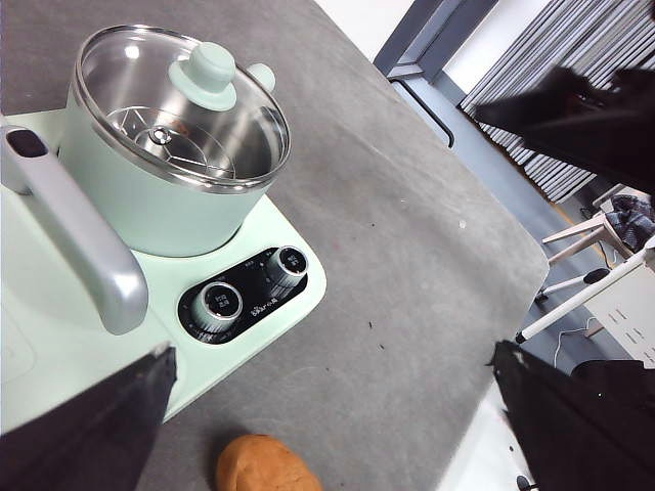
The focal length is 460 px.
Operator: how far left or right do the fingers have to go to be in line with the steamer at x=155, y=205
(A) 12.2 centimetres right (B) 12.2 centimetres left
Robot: B
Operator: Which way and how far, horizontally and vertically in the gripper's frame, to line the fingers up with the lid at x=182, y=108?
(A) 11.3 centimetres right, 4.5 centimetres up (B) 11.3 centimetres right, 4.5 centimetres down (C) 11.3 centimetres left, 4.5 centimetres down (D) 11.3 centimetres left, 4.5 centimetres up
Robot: D
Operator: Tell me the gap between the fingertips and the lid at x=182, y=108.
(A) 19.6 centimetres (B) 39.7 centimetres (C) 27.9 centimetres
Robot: C
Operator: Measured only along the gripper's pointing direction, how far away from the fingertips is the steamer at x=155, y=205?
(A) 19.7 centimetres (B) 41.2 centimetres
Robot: A
